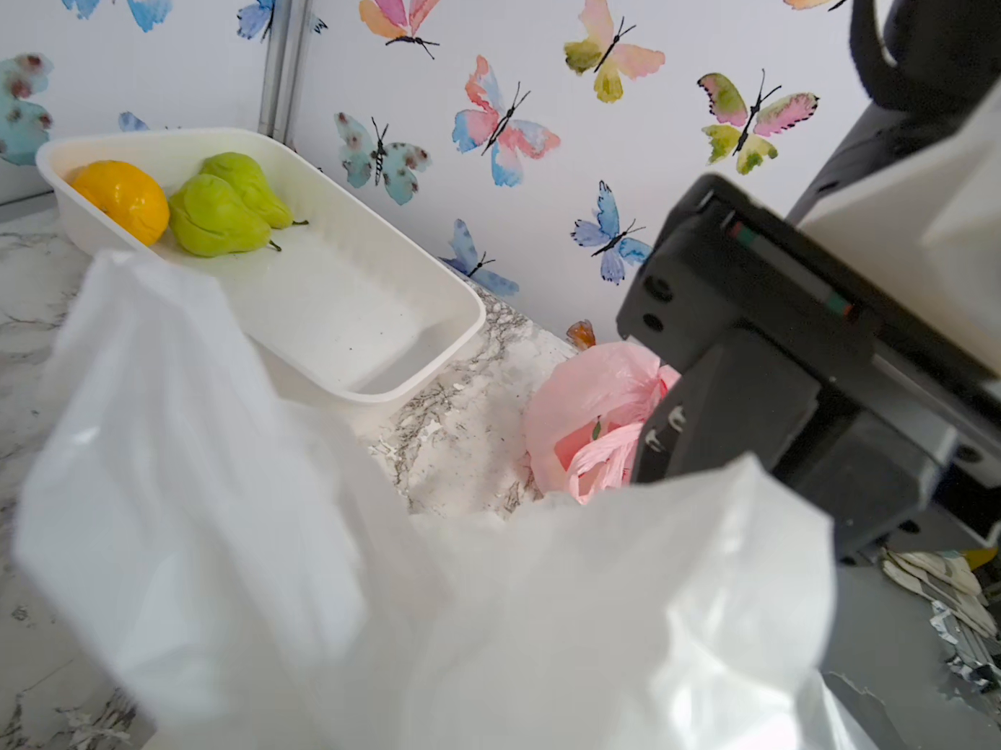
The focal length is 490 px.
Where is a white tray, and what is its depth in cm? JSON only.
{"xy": [353, 309], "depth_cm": 55.1}
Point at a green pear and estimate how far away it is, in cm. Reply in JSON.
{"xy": [213, 223], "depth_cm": 46.7}
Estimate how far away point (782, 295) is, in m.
0.095
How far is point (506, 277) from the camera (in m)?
0.792
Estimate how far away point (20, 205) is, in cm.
44.2
